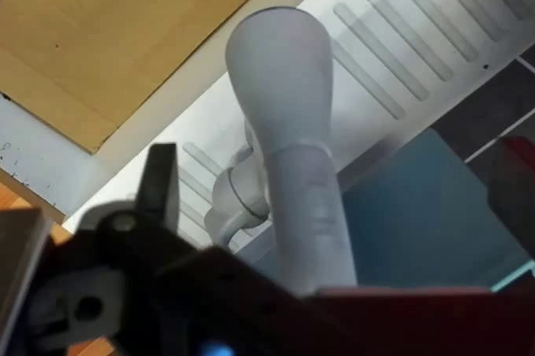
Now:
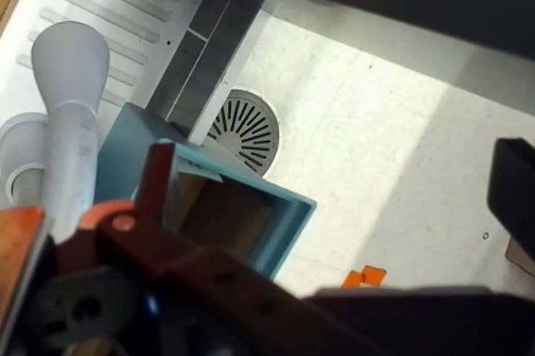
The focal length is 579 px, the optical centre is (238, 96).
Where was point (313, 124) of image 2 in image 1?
hidden
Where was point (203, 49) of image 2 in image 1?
out of view
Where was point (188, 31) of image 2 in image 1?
[518, 60]
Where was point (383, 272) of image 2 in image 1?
hidden
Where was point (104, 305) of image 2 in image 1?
on the gripper
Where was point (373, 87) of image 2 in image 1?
out of view
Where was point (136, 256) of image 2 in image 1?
on the gripper
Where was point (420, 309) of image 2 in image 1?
on the gripper
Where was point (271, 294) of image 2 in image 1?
on the gripper
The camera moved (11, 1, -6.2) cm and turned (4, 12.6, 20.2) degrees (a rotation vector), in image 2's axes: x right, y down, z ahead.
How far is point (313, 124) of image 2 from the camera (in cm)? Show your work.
Match in image 1: hidden, so can't triangulate
Depth ≈ 113.1 cm
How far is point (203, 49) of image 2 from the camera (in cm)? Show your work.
Match in image 1: out of view, so can't triangulate
Depth ≈ 38.5 cm
